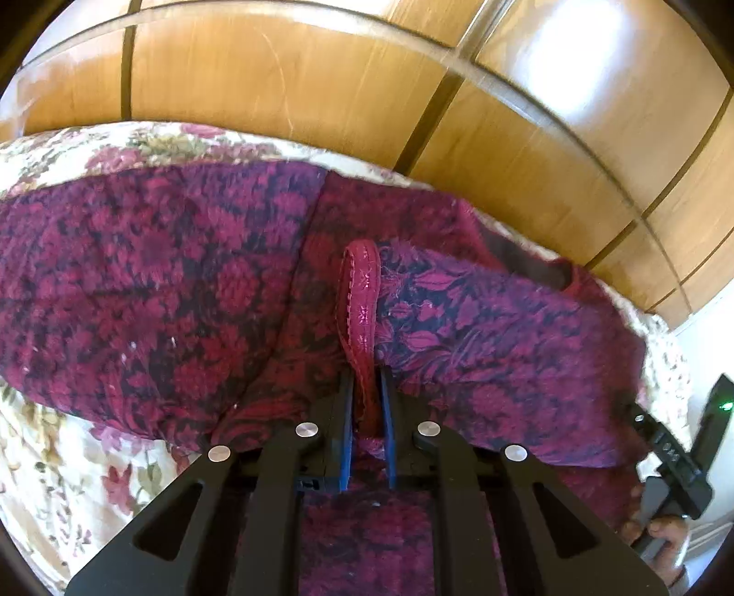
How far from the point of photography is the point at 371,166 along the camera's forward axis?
27.1 centimetres

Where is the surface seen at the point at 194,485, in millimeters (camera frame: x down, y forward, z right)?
(45, 50, -43)

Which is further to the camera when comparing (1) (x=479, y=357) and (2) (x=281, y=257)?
(2) (x=281, y=257)

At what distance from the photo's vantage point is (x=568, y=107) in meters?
0.19

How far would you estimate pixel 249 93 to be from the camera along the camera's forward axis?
0.21 m

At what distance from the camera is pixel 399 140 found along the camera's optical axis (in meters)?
0.26

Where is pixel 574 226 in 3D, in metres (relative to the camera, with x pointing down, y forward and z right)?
(-0.115, 0.322, 0.304)

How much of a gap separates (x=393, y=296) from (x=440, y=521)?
9.1 centimetres

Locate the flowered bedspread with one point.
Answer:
[55,459]

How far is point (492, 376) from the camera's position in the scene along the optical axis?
0.443 feet

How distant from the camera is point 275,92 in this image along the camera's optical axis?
0.706 ft

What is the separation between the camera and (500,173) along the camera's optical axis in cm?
28.0

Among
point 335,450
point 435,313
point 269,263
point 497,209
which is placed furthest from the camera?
point 497,209

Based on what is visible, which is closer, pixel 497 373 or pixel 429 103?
pixel 497 373

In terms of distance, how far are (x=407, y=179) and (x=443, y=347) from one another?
214 millimetres

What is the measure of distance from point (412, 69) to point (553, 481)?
0.30 meters

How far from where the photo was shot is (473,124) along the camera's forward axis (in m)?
0.23

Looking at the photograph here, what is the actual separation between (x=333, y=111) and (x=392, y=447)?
0.29 m
